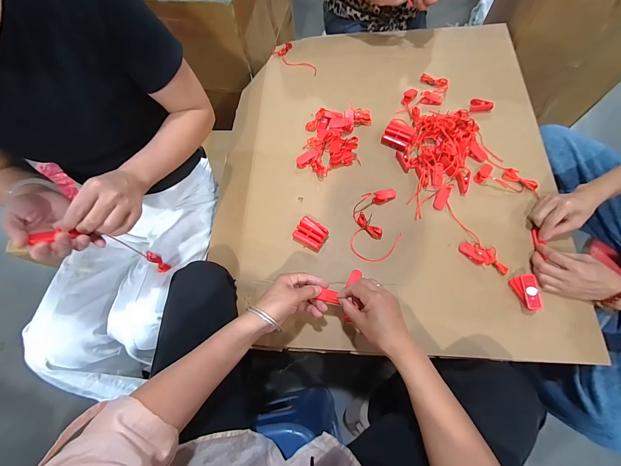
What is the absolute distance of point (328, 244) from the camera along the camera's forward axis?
0.563 meters

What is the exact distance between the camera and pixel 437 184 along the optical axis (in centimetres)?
58.7

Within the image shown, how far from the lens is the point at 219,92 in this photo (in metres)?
0.948

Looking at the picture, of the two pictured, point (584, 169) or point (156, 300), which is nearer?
point (156, 300)

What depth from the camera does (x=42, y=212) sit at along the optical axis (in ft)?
1.259

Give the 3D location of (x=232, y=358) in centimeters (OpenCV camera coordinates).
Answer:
(-10.7, 17.3, 39.1)

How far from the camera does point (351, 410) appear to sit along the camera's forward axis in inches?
29.06

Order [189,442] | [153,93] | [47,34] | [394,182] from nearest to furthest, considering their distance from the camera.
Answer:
[47,34] < [189,442] < [153,93] < [394,182]

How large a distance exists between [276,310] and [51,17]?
45.4cm

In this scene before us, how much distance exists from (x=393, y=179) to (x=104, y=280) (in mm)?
635

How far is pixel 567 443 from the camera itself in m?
0.757

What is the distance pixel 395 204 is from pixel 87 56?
0.549 metres

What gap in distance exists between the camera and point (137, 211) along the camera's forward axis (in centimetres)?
41.2

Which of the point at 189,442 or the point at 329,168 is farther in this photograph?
the point at 329,168

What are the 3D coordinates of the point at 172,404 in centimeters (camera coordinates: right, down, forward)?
(-16.6, 20.6, 34.1)

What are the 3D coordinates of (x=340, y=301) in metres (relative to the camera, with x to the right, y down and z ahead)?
(0.049, 0.109, 0.455)

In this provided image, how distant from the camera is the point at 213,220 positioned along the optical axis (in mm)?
684

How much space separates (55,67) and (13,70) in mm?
45

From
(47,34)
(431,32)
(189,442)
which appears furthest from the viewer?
(431,32)

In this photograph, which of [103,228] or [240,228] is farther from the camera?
[240,228]

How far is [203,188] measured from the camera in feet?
2.364

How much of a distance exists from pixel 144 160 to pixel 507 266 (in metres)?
0.667

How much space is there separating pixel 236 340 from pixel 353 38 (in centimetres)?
83.8
